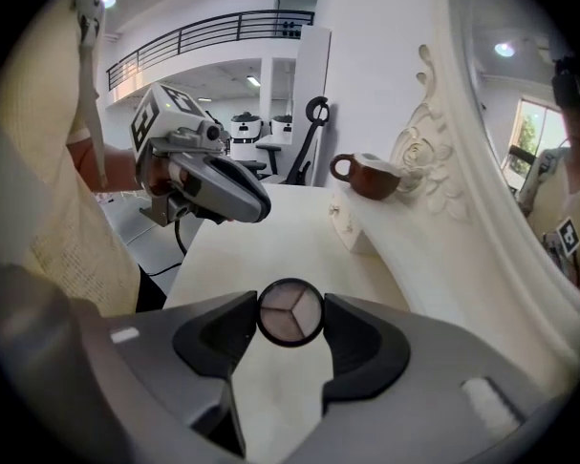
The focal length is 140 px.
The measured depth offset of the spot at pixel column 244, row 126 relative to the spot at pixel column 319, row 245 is 71.4 inches.
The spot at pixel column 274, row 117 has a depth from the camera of 84.3 inches.
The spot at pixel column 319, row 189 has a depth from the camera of 18.2 inches.
